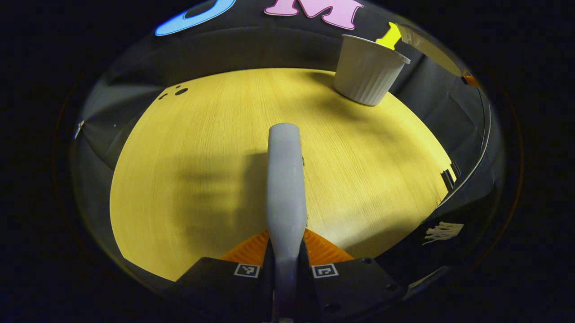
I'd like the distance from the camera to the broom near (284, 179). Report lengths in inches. 4.7 inches
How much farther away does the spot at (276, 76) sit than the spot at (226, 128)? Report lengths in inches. 7.2 inches
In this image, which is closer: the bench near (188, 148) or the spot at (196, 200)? the spot at (196, 200)
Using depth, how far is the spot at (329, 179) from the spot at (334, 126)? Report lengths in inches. 6.0 inches
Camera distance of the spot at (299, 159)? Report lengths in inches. 5.2 inches
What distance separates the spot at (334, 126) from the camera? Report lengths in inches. 11.9 inches
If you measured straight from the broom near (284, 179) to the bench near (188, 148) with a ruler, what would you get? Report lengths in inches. 9.0 inches
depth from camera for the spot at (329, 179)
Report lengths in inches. 8.7 inches
